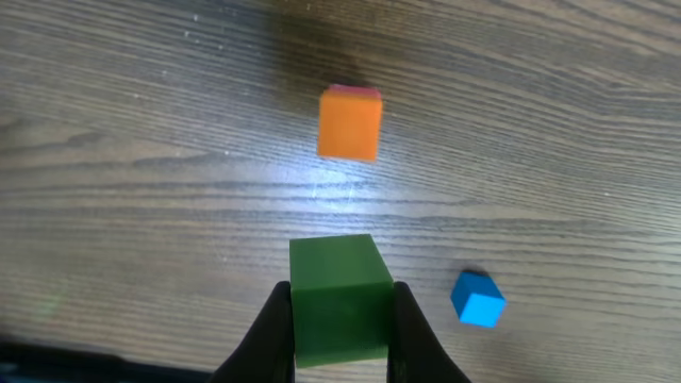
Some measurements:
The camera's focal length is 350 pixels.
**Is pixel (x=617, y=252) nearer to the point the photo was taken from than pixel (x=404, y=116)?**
No.

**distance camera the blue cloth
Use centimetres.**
No blue cloth in view.

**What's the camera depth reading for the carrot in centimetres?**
No carrot in view.

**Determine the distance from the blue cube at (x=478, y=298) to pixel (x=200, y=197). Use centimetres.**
Approx. 20.6cm.

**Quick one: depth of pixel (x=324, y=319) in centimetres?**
Approx. 7.9cm.

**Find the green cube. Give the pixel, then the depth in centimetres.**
(x=338, y=287), 8.4cm

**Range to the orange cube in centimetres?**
Approx. 16.4cm.

